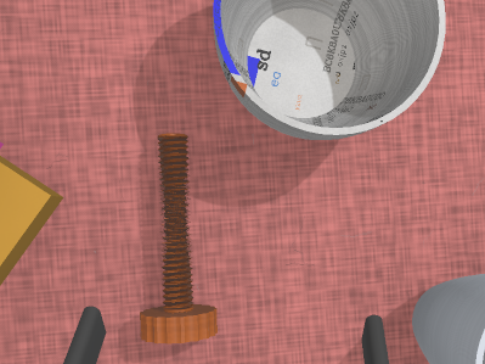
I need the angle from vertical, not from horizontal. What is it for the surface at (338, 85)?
Approximately 90 degrees

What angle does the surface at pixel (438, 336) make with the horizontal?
Approximately 83 degrees

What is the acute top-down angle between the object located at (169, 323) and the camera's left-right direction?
Approximately 88 degrees

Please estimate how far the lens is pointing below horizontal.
Approximately 84 degrees

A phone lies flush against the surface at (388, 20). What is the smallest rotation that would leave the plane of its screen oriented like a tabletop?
Approximately 74 degrees

